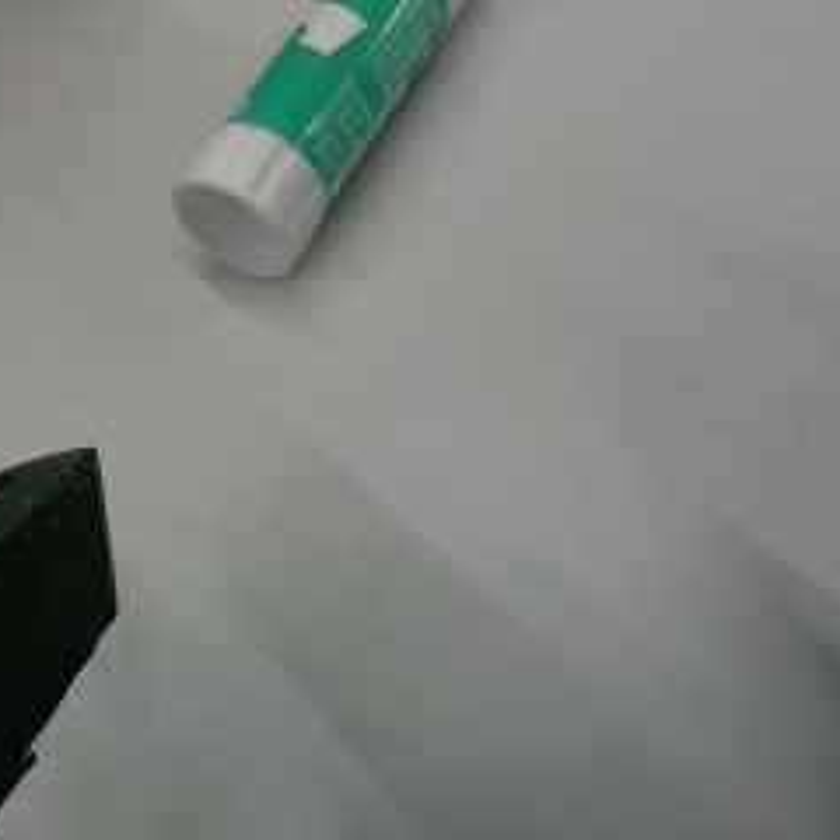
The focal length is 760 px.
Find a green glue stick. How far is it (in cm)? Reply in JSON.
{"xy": [267, 173], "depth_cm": 13.2}
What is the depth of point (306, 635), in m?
0.12
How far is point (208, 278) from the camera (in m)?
0.15
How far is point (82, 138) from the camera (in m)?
0.18
